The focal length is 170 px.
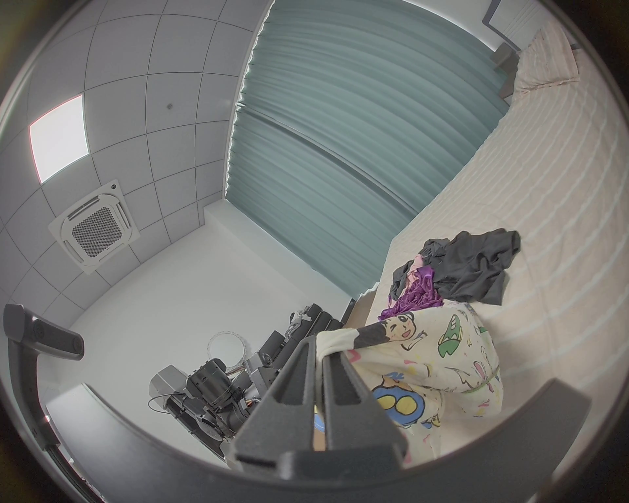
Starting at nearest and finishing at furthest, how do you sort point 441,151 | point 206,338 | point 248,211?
point 441,151 < point 206,338 < point 248,211

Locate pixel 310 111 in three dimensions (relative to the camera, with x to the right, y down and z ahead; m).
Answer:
(-0.033, -1.402, 1.397)

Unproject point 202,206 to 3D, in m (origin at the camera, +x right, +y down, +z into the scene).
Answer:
(-1.861, -0.766, 2.479)

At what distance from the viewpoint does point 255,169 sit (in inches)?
83.78

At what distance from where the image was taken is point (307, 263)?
2657 millimetres

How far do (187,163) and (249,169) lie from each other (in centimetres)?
86.0

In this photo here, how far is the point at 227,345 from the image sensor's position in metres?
1.859

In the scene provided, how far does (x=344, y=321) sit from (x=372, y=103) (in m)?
2.588

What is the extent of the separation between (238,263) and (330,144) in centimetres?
216.5

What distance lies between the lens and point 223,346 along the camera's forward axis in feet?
6.023

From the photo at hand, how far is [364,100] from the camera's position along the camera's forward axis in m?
1.134

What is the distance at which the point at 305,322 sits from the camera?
2.118 m

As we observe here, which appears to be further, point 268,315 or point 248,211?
point 248,211

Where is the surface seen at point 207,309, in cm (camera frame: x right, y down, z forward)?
(-147.0, 78.9, 203.1)

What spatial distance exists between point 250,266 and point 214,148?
6.109 feet

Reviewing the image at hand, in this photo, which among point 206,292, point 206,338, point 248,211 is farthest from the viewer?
point 248,211

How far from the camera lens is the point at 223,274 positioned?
7.900 ft

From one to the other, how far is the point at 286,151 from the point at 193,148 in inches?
47.84

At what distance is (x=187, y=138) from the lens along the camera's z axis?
1.474 metres

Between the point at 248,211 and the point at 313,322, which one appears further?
the point at 248,211

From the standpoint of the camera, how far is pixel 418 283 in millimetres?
552

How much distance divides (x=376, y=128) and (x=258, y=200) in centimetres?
185.2

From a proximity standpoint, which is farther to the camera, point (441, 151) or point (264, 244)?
point (264, 244)
